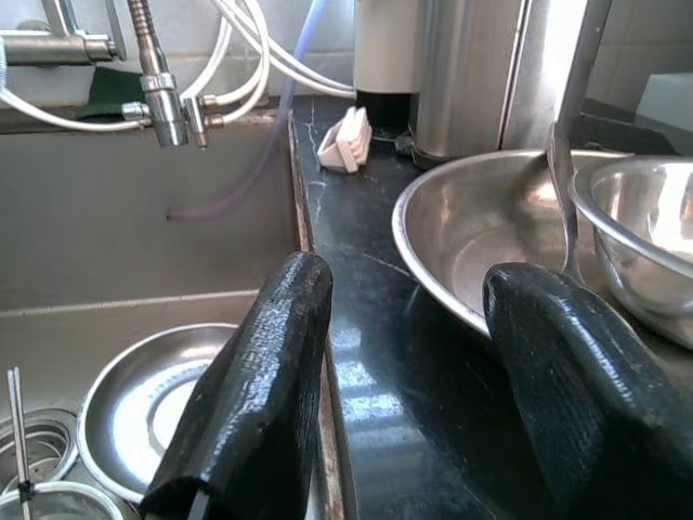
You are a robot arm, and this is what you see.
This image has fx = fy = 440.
> what is distance of the spot at pixel 299,347 to the camera
No need to be exact.
approximately 65 millimeters
> what is distance of the wide steel bowl at 476,255 to the camera
No need to be exact.
approximately 204 millimeters
> what is distance of the spot at pixel 68,210 to the camera
No need to be exact.
approximately 477 millimeters
> what is distance of the spot at pixel 479,453 to the camera
No need to be exact.
approximately 123 millimeters
> what is distance of the spot at pixel 31,257 to the camera
No need to be exact.
approximately 502 millimeters
> what is distance of the spot at pixel 128,191 to the camera
No need to be exact.
approximately 473 millimeters
> Checking: how far is the spot at pixel 128,191 from the spot at pixel 30,488? No need to be exact.
approximately 290 millimeters
